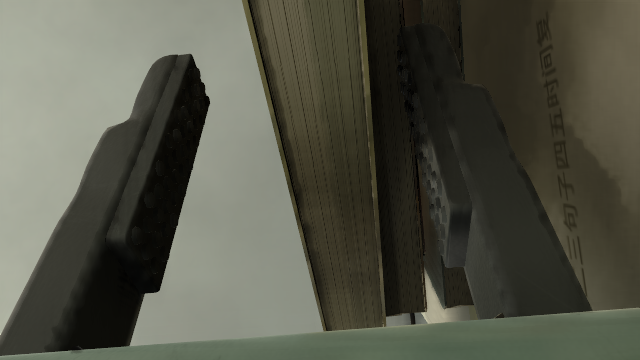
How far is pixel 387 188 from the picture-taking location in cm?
16.3

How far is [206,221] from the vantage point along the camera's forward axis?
0.691 meters

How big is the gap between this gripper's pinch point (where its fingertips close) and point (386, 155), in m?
0.048

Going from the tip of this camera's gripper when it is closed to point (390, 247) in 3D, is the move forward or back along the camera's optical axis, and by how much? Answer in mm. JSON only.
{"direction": "forward", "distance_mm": 41}

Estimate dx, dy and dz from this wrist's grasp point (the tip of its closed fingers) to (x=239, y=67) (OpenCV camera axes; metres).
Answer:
(-0.110, -0.126, 0.561)

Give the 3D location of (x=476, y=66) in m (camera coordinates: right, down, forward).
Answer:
(0.045, -0.033, 0.138)

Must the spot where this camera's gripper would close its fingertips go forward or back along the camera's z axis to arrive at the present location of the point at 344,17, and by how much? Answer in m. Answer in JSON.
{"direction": "back", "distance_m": 0.063}

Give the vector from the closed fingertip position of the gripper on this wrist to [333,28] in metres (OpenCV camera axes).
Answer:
(0.007, 0.014, -0.063)

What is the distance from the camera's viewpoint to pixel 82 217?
3.16 inches

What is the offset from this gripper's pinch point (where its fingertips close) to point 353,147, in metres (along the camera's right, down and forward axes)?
(0.011, 0.030, -0.047)

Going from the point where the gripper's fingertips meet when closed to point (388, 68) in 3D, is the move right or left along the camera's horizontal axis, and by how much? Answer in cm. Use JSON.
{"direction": "right", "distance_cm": 2.7}

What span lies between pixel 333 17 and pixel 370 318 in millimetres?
80

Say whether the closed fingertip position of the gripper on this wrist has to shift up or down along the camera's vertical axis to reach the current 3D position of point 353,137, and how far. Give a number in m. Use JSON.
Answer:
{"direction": "down", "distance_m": 0.028}

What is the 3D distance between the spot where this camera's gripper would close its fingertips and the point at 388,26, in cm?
3.3

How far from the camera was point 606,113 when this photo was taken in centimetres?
7.6

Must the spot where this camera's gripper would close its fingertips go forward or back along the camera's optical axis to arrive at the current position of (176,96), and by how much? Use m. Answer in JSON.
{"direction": "back", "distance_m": 0.024}

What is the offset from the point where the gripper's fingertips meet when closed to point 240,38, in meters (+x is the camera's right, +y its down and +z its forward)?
(-0.109, -0.168, 0.561)

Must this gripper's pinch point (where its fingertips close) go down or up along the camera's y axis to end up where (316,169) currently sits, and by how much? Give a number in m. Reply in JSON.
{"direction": "down", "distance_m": 0.034}
